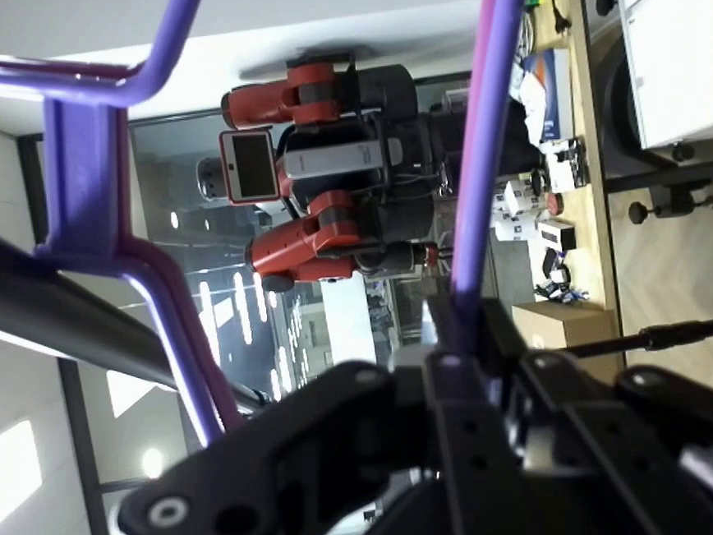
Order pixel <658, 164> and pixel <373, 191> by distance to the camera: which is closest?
Pixel <658, 164> is in front.
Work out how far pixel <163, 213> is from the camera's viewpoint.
Depth: 13.3 feet.
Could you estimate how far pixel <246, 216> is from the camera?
It's about 13.4 feet away.
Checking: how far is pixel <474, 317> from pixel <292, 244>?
Around 6.8 feet.
